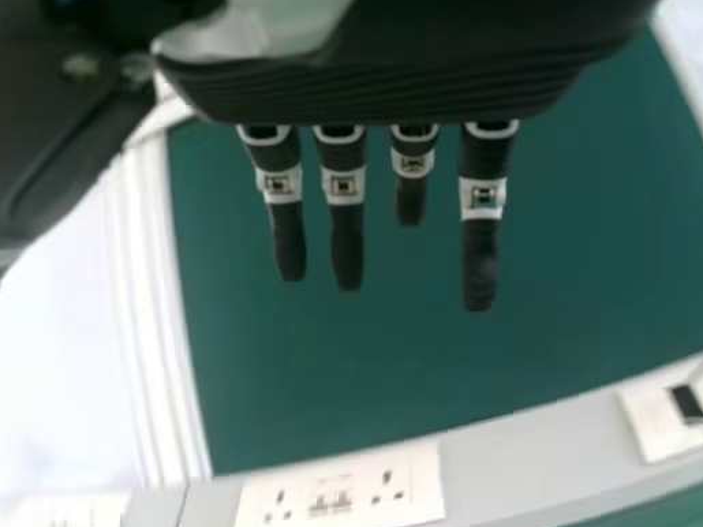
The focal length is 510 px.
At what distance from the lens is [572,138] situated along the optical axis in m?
0.521

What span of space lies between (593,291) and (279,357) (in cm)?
35.5

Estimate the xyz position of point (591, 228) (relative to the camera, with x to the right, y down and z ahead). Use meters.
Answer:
(0.249, -0.036, 0.499)

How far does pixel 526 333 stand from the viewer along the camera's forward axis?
1.654 ft

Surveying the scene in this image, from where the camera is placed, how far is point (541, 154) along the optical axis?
0.531 metres

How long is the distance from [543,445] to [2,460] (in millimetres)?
847

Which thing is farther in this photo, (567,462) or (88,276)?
(88,276)

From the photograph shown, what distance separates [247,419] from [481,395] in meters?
0.273

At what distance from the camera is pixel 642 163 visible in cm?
48.7

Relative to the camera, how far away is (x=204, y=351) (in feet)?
2.054

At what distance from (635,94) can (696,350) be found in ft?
0.925

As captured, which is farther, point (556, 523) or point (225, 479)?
point (225, 479)

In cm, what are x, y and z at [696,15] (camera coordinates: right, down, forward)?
(37.4, -27.0, 44.4)

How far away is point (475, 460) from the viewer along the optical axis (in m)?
0.449

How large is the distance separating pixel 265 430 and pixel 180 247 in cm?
26.5

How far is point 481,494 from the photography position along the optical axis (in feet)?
1.358

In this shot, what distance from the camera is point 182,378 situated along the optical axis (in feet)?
2.062

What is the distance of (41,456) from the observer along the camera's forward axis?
0.700m

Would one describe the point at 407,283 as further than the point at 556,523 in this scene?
Yes

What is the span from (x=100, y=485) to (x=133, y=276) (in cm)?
30.7

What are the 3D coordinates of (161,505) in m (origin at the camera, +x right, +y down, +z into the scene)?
(-0.235, 0.299, 0.574)
